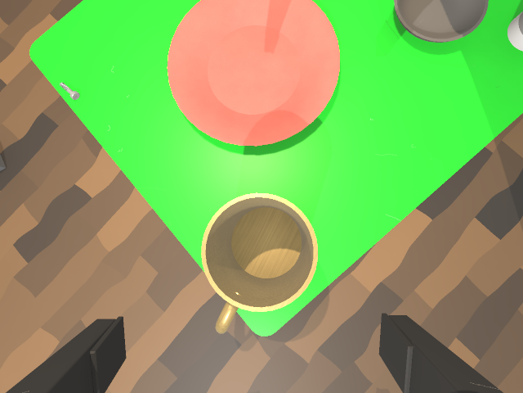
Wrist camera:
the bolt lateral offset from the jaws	20 cm to the left
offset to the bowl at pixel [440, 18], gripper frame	20 cm to the right / 20 cm up / 26 cm forward
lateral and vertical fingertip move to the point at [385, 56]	14 cm to the right / 16 cm up
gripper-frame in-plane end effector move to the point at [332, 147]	8 cm to the right / 6 cm up
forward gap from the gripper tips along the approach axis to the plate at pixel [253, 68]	26 cm
